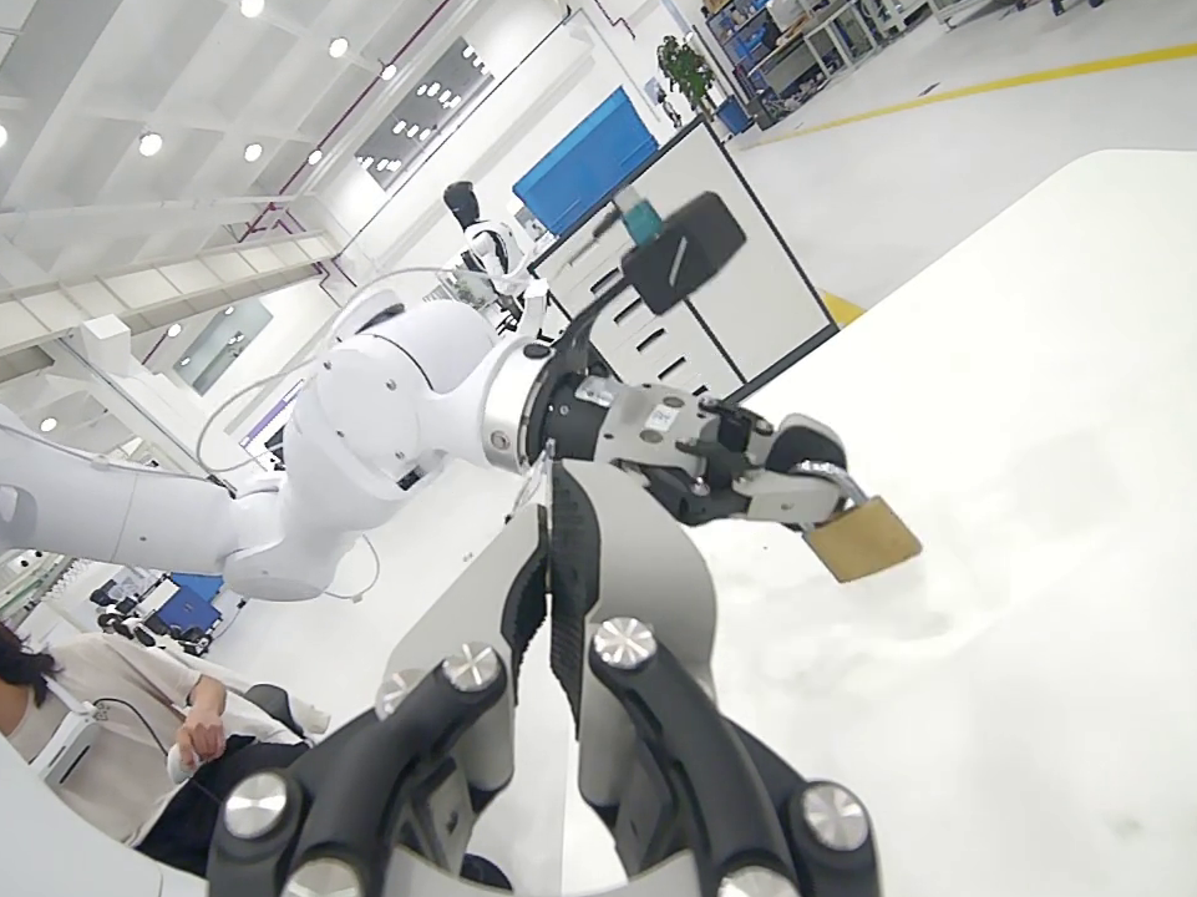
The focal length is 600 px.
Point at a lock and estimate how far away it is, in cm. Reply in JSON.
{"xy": [863, 541], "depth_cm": 33.0}
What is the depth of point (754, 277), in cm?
209.6
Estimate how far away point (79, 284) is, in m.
4.855
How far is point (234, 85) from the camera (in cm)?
474.7
